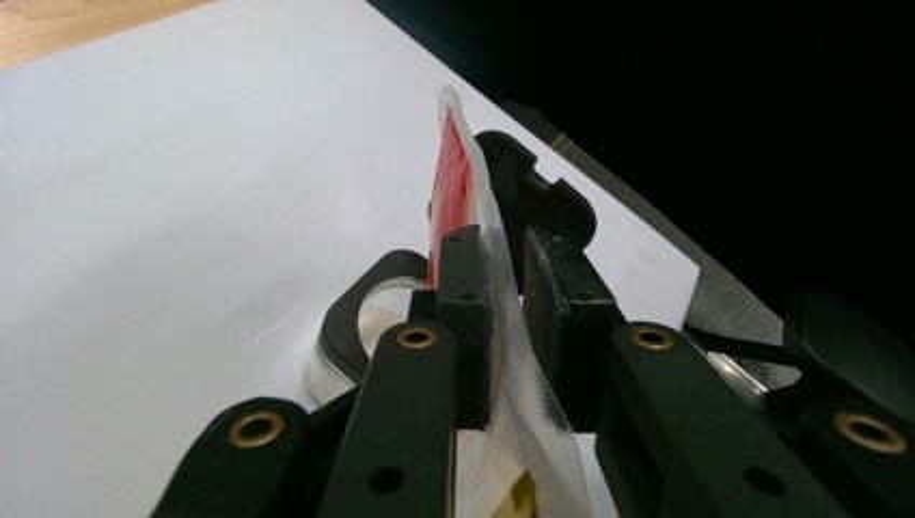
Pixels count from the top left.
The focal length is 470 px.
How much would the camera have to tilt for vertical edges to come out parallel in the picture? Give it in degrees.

52°

